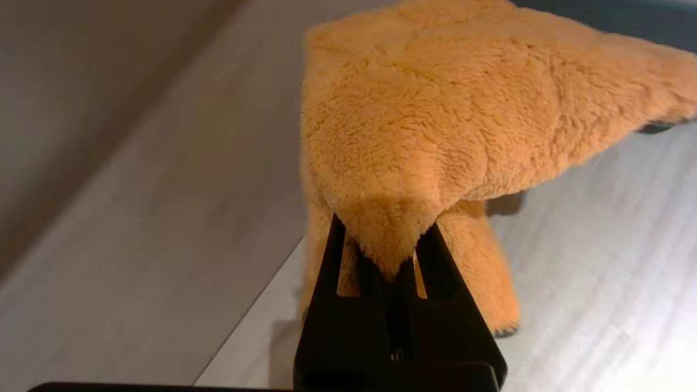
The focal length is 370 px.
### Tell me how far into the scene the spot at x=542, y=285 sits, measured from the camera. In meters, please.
Approximately 0.223 m.

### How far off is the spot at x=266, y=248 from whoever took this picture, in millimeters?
Approximately 258 mm.

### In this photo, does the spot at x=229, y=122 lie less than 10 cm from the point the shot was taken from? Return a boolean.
False

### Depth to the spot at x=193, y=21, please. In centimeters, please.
Approximately 15.5 cm.

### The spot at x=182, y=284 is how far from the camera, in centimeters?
Approximately 20.9 cm.

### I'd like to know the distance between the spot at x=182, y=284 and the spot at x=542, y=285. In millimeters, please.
Approximately 211 mm.

